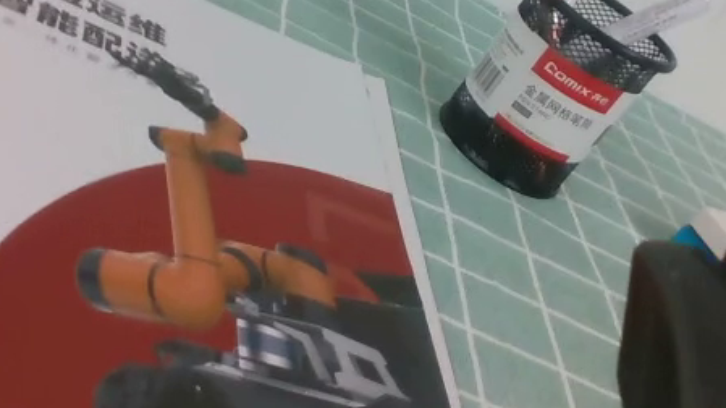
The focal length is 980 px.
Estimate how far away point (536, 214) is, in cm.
52.2
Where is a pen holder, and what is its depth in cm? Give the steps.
Position in the image: (555, 81)
Endpoints: (497, 39), (602, 132)
Size in the image = sqrt((602 - 497)^2 + (132 - 39)^2) = 140 px
Actual size ≈ 7.5 cm
Distance from the camera = focal length * actual size / size in the image = 980 * 7.5 / 140 = 52.5 cm
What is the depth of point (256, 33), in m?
0.514
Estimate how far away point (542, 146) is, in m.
0.519
